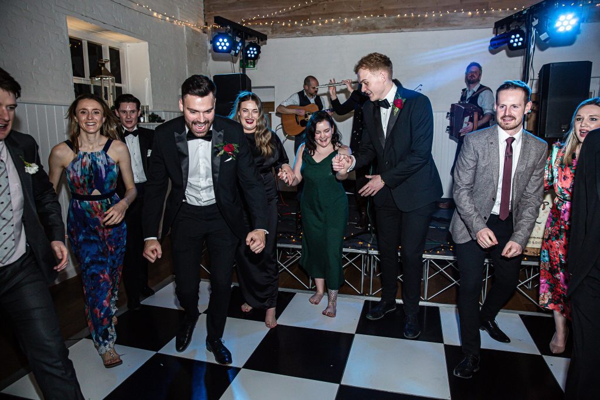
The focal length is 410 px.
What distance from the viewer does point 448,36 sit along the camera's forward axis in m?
6.29

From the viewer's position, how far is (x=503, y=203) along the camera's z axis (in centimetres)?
215

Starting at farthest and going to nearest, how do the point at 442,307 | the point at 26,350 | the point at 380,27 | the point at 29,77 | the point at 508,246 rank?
1. the point at 380,27
2. the point at 29,77
3. the point at 442,307
4. the point at 508,246
5. the point at 26,350

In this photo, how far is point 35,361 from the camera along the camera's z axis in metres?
1.56

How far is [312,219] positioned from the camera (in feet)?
9.64

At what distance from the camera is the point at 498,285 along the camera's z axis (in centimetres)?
243

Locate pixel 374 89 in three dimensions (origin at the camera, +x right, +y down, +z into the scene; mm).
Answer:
(460, -688, 2568)

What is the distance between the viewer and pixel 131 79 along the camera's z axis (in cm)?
570

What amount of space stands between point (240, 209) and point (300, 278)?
62.9 inches

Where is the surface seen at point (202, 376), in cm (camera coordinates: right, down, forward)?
(-54, 97, 228)

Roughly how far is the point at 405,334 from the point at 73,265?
317 centimetres

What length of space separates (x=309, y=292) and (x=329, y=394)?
1347 mm

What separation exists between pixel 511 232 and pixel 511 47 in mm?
4333

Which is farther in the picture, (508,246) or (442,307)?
(442,307)

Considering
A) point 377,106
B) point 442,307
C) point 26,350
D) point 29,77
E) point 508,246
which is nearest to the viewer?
point 26,350

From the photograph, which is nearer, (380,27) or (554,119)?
(554,119)

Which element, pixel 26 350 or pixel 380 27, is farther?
pixel 380 27

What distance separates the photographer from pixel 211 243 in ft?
7.55

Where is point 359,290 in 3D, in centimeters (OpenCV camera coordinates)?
(50, 76, 347)

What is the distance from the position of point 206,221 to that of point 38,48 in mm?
2983

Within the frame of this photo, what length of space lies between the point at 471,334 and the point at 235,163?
159cm

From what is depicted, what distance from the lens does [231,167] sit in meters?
2.23

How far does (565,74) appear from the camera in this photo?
15.8 feet
